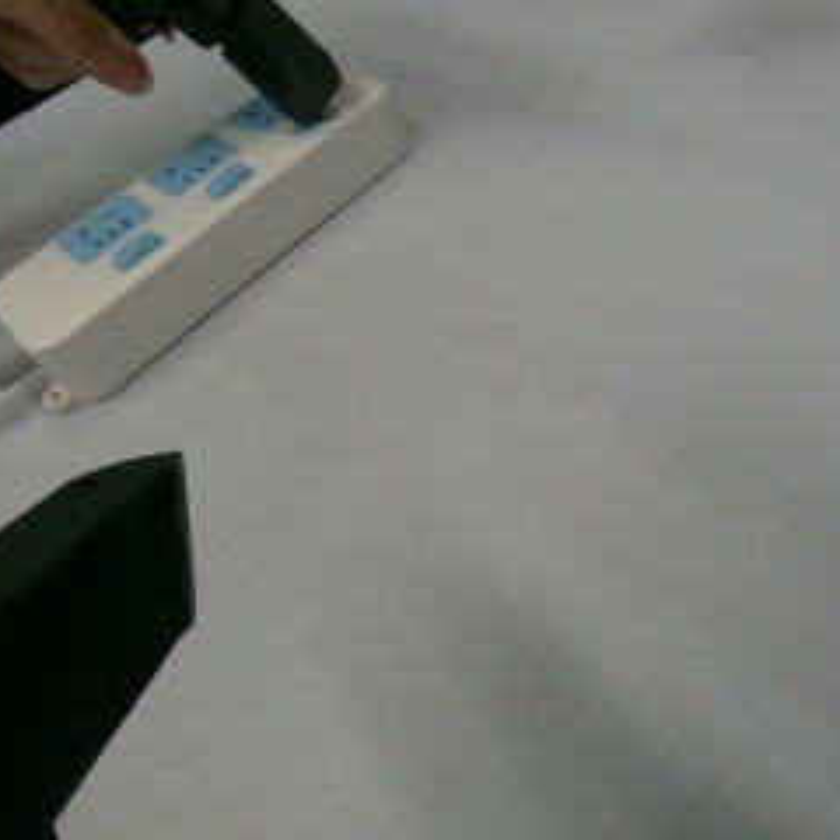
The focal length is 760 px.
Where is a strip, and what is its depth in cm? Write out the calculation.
Position in the image: (208, 239)
Opposite edges: (28, 356), (386, 87)
Apparent span = sqrt((386 - 28)**2 + (356 - 87)**2) = 448 px
Real span ~ 16.0 cm
Depth = focal length * real span / apparent span = 760 * 16.0 / 448 = 27.1 cm
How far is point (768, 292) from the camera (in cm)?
20.3
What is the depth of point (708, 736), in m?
0.142
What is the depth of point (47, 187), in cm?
41.3
